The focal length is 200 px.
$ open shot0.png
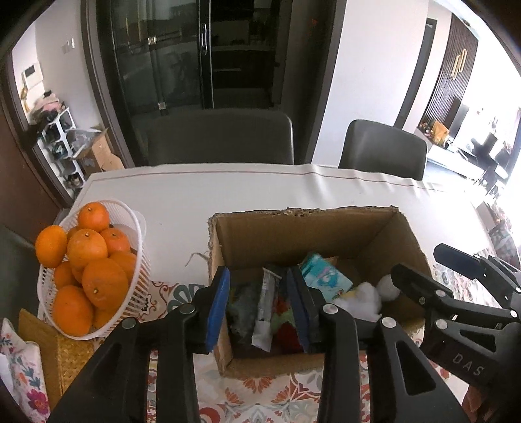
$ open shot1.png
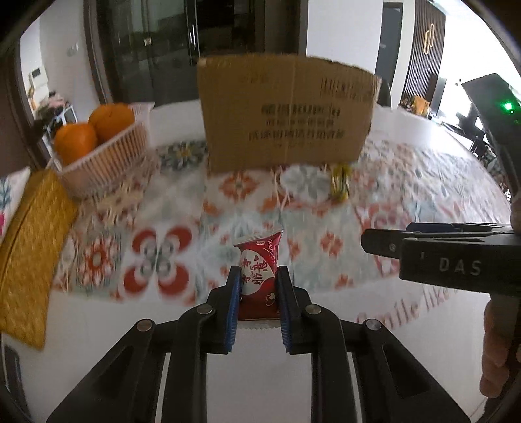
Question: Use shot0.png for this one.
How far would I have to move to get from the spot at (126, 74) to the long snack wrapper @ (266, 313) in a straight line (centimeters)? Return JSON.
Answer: {"value_cm": 157.5}

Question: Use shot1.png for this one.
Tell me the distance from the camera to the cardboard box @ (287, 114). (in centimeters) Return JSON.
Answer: {"value_cm": 21.5}

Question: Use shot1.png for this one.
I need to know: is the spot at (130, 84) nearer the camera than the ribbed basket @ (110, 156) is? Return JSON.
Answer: {"value": false}

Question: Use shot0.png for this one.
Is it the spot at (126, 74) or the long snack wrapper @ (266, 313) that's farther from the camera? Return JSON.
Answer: {"value": "spot at (126, 74)"}

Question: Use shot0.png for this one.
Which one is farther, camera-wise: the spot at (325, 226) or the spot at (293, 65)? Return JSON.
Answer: {"value": "spot at (293, 65)"}

